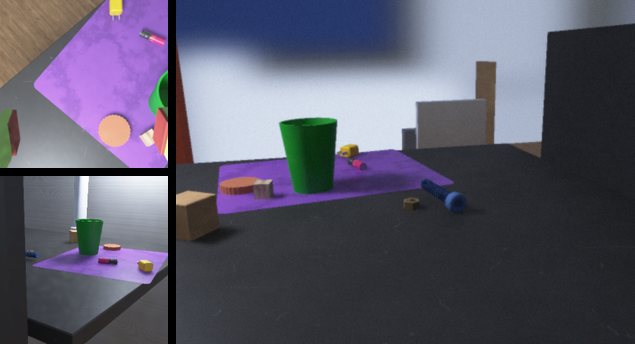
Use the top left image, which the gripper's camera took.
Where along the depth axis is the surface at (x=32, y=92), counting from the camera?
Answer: approximately 48.3 centimetres
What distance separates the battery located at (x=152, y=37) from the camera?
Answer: approximately 49.3 centimetres
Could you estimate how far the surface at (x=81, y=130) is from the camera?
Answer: approximately 46.4 centimetres
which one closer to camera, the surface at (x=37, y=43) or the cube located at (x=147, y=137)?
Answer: the cube located at (x=147, y=137)
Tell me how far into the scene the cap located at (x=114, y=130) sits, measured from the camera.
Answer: approximately 45.2 centimetres
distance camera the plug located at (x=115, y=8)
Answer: approximately 50.0 centimetres
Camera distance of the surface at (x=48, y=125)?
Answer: approximately 46.6 centimetres
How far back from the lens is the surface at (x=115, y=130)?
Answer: approximately 45.2 centimetres
